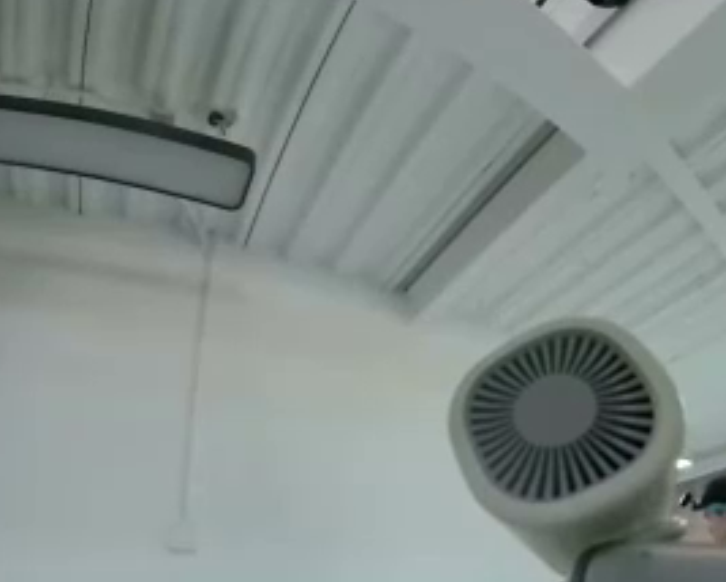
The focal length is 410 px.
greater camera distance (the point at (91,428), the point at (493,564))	The point at (493,564)
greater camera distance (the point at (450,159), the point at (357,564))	The point at (450,159)
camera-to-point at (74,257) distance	1.45 metres
